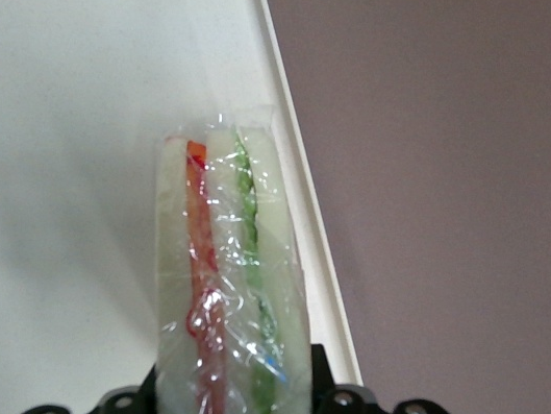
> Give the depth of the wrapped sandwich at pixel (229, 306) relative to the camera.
121 millimetres
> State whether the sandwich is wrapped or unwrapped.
Wrapped
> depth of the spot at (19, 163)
211 millimetres
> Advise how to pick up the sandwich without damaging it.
Grip gently, avoid squashing it
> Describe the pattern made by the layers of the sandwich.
Red and green stripes run lengthwise between pale white layers.
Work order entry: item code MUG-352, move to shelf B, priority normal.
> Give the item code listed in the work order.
The item code is MUG-352.
